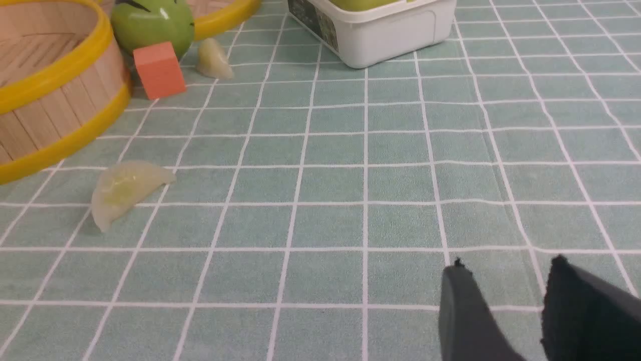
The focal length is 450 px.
Teleop here, how wide is the green dumpling at (x=124, y=188) so I can set the jaws, in inches? Answer in JSON.
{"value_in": 1.2}
Need the green dumpling at (x=124, y=188)'s length. Report lengths in inches. Answer in JSON.
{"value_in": 2.1}
how far apart the steamer at (x=65, y=116) and the green dumpling at (x=124, y=188)
Report lengths in inches. Answer in JSON.
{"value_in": 3.9}
